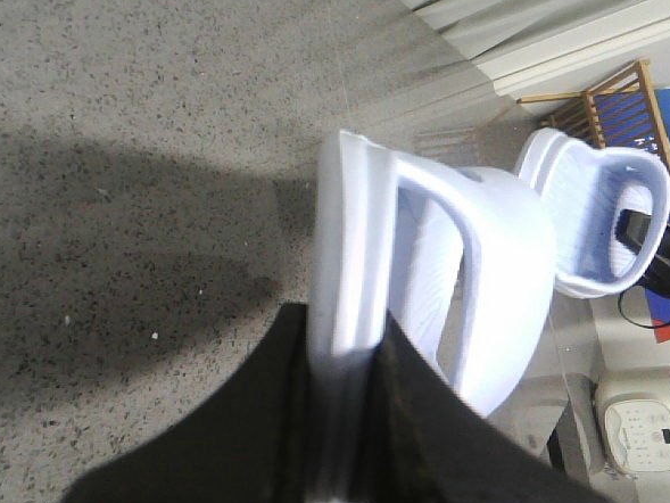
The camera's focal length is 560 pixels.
Range to point (625, 451)? [inches] No need to be exact. Digits only. -> 49
Range to point (415, 470)? [inches] No need to be exact. Digits only. -> 3
Range to point (497, 240)? [inches] No need to be exact. Digits only. -> 7
Range to point (164, 304)? [inches] No need to be exact. Digits only. -> 11
